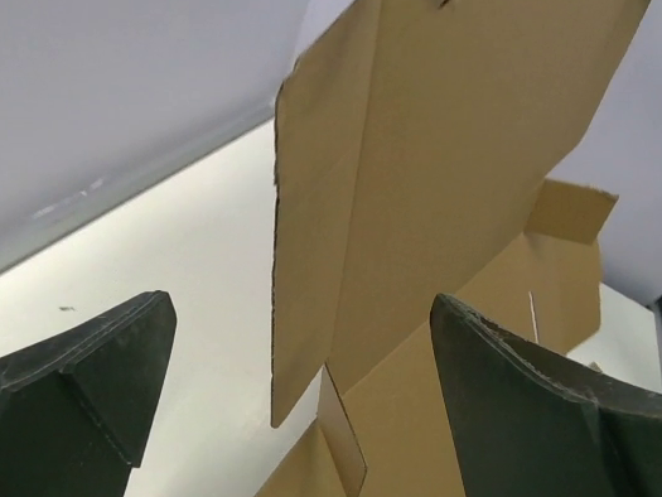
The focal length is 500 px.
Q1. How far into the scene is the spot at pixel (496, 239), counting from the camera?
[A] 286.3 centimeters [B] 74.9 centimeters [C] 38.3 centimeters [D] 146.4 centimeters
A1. [C]

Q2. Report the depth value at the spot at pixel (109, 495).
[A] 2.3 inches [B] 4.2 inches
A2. [B]

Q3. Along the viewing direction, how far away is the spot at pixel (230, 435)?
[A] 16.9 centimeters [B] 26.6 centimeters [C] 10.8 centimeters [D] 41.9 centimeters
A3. [D]

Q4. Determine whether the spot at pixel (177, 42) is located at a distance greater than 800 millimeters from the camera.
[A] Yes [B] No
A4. [B]

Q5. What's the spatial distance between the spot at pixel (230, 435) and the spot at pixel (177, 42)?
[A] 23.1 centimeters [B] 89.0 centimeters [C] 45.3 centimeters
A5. [C]

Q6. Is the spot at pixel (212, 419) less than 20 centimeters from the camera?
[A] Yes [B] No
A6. [B]

